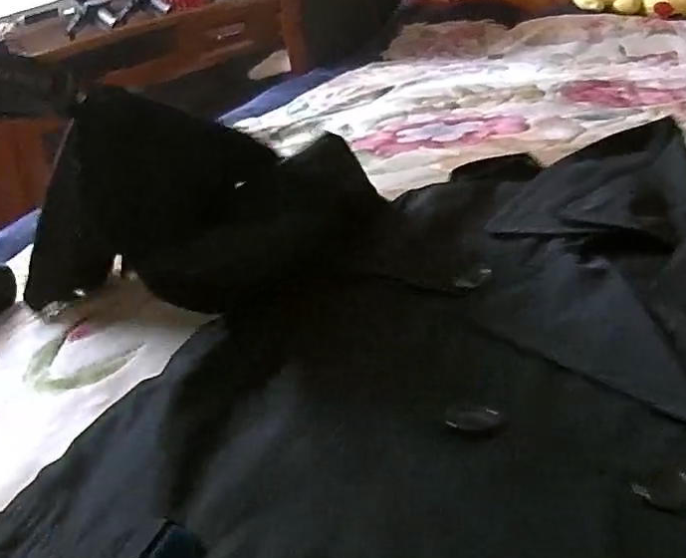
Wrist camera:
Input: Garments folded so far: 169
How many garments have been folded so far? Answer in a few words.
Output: 169 garments
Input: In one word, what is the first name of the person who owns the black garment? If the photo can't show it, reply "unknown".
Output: Unknown
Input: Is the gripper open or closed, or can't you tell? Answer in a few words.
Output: Can't tell from this photo.
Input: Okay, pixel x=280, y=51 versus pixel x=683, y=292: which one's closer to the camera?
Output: pixel x=683, y=292
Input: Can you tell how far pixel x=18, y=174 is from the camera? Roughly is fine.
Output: 118 cm
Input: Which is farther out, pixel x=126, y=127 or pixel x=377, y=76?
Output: pixel x=377, y=76
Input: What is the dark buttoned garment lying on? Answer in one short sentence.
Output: It is lying on a bed with a floral cover.
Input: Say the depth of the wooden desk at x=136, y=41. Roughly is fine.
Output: 148 cm
